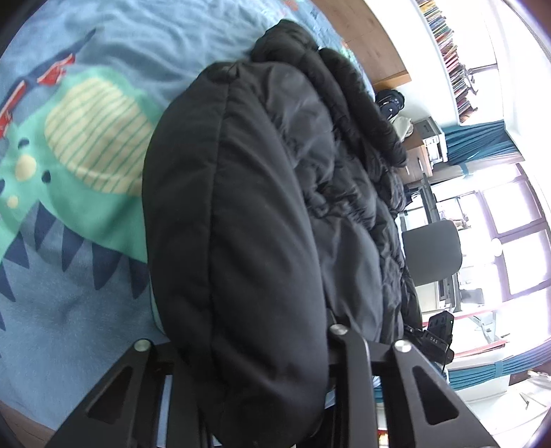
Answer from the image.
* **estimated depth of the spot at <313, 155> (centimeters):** 19
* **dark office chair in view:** Yes
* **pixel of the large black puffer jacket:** <269, 213>
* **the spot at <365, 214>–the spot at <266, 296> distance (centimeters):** 22
